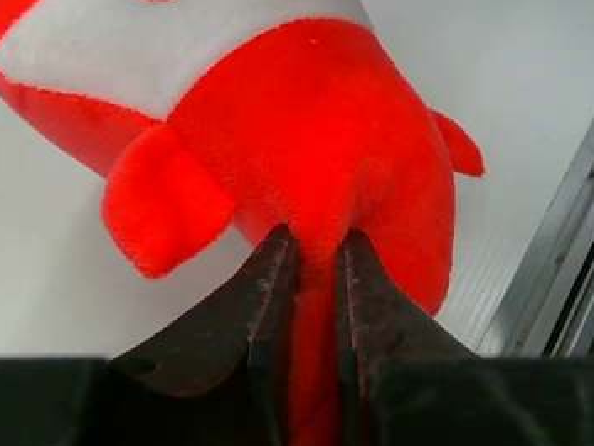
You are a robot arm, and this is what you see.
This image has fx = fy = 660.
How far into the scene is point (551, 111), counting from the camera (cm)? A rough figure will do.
37
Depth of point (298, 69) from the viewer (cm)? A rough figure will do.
15
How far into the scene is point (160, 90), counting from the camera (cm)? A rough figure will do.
16
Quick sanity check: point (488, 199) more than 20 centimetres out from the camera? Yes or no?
yes
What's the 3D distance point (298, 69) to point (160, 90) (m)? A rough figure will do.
0.04
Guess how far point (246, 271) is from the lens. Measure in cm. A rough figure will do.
11
